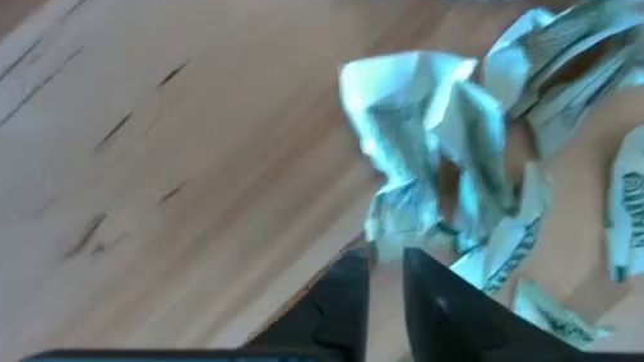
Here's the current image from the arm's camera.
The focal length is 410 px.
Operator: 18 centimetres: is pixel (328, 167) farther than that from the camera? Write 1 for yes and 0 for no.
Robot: 0
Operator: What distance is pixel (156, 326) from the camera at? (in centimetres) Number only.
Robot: 10.7
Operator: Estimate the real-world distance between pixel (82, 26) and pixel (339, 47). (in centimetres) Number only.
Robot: 5.3
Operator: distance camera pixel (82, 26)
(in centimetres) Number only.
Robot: 8.4
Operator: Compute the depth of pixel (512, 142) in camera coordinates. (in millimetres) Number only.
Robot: 123
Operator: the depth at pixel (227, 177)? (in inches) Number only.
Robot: 4.0
